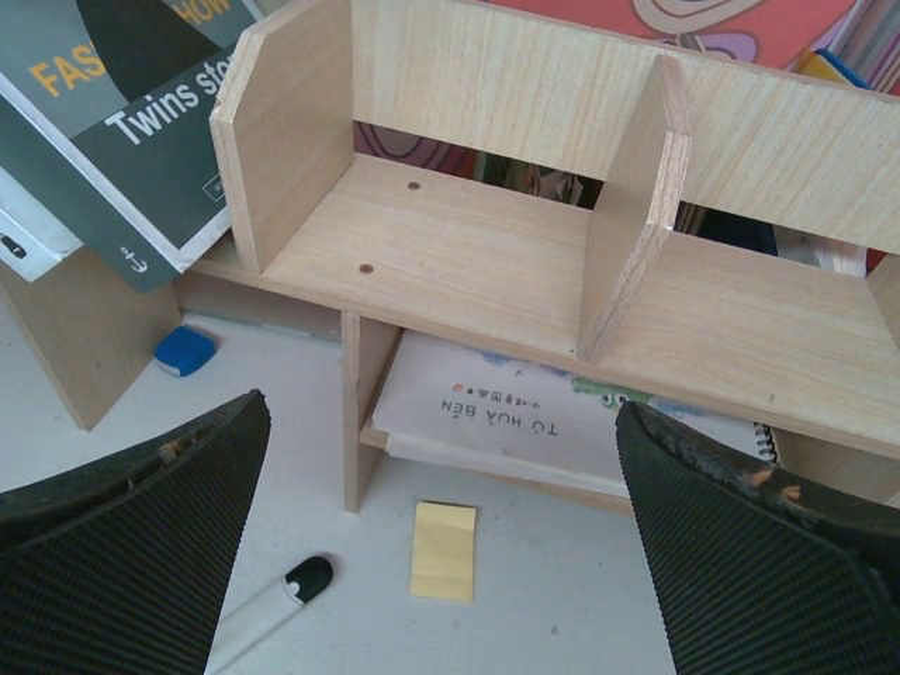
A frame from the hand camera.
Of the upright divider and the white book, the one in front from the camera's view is the upright divider.
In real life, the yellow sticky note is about 76 millimeters long.
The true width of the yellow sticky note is 52 millimeters.
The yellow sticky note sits 461 millimeters from the camera.
